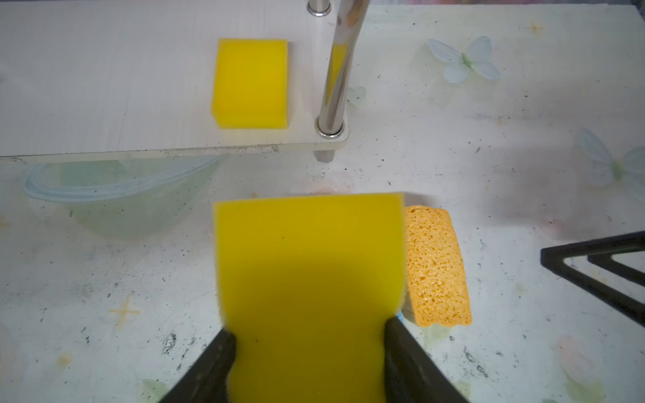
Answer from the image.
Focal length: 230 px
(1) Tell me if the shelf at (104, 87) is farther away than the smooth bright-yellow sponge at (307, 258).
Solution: yes
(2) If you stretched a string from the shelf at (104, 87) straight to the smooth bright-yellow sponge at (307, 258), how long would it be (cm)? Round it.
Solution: around 31 centimetres
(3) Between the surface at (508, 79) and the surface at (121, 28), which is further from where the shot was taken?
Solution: the surface at (508, 79)
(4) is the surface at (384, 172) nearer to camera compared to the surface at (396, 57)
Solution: yes
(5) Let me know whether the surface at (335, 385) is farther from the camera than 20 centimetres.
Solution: no
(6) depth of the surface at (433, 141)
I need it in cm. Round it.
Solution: around 31 centimetres
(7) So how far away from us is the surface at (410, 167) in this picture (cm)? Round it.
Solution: around 30 centimetres
